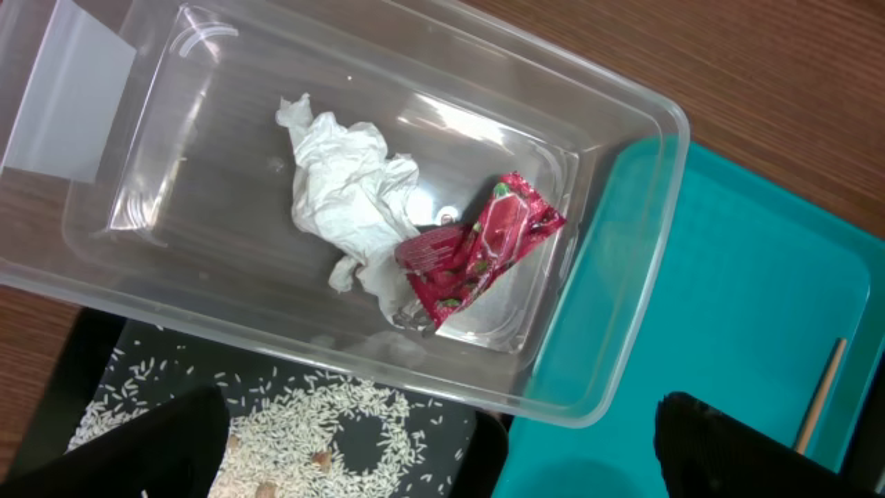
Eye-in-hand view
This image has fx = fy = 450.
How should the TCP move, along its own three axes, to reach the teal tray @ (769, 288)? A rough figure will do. 28 cm to the right / 13 cm down / 26 cm forward
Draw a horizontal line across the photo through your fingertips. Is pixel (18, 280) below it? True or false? False
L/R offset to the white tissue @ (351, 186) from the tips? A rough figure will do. 5 cm to the left
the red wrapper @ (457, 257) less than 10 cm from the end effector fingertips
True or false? False
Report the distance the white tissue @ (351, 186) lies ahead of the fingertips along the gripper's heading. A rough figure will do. 18 cm
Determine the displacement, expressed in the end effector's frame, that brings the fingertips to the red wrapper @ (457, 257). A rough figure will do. 1 cm to the right / 6 cm down / 19 cm forward
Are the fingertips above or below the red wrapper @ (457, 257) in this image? Below
